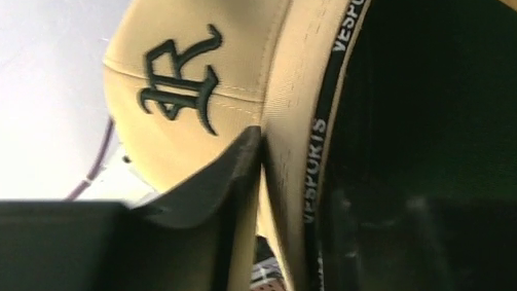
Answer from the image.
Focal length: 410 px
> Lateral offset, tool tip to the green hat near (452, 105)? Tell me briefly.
0.06 metres to the right, more or less.
